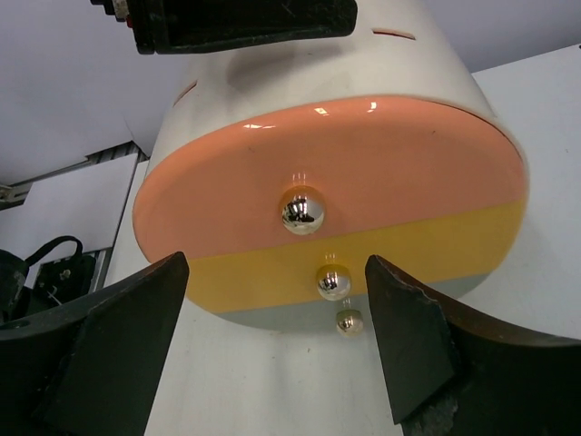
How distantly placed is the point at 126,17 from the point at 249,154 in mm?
64

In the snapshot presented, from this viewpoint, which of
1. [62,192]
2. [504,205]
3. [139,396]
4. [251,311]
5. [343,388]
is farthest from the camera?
[62,192]

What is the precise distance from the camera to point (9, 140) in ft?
1.936

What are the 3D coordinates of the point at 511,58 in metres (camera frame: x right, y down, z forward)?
(0.324, -0.242, 0.516)

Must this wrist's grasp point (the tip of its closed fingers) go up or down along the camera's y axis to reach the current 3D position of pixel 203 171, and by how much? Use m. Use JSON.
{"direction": "up", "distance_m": 0.040}

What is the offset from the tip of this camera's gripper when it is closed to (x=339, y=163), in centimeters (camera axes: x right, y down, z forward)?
(2.7, -4.3, 0.4)

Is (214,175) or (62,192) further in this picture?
(62,192)

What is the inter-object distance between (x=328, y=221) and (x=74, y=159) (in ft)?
2.021

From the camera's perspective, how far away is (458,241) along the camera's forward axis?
200mm

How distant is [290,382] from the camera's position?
0.327m

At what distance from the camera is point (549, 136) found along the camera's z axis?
0.397 m

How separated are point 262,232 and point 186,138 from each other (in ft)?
0.205

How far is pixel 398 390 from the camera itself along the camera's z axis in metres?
0.107

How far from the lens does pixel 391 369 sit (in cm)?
11.4

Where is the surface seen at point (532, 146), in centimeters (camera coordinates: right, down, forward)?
(27.2, -8.6, 39.6)

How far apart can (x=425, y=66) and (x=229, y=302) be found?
0.194 metres

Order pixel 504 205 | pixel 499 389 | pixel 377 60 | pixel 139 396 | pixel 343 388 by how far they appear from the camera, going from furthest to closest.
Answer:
1. pixel 343 388
2. pixel 504 205
3. pixel 377 60
4. pixel 139 396
5. pixel 499 389

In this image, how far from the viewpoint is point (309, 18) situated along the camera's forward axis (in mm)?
136

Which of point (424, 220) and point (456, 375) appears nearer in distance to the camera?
point (456, 375)

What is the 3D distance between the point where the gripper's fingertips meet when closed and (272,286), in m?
0.095

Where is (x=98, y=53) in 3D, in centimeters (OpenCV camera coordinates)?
(-26.6, -23.5, 48.6)

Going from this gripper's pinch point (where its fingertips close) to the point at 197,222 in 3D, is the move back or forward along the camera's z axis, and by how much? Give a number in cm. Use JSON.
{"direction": "forward", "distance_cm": 3.8}

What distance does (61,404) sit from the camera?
0.228ft

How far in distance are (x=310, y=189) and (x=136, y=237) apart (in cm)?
10.6

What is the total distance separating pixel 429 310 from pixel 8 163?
2.520 feet

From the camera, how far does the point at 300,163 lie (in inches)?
6.05
